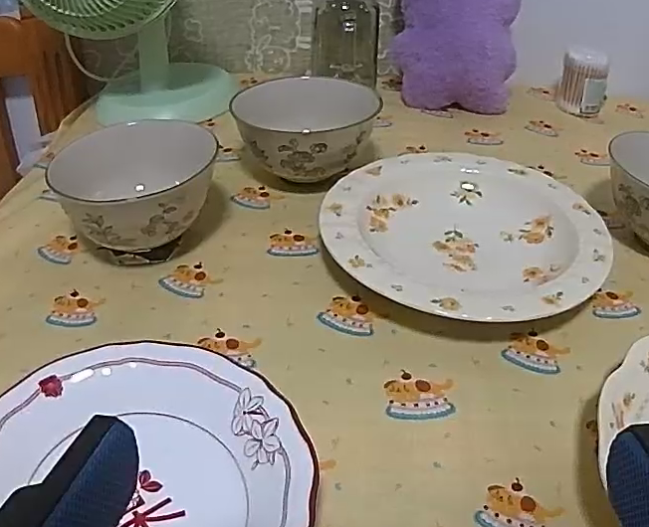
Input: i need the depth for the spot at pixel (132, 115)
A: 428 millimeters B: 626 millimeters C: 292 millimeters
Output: B: 626 millimeters
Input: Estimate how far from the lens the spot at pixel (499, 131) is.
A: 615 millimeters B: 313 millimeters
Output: A: 615 millimeters
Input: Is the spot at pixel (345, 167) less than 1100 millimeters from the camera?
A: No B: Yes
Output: B: Yes
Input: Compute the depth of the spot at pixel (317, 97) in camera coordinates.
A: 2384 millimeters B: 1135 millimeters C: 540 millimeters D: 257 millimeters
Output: C: 540 millimeters
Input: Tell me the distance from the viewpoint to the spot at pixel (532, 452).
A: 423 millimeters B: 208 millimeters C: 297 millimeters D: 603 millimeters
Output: C: 297 millimeters
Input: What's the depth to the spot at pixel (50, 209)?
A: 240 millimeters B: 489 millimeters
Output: B: 489 millimeters
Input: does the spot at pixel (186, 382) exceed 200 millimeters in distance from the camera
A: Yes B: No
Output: A: Yes
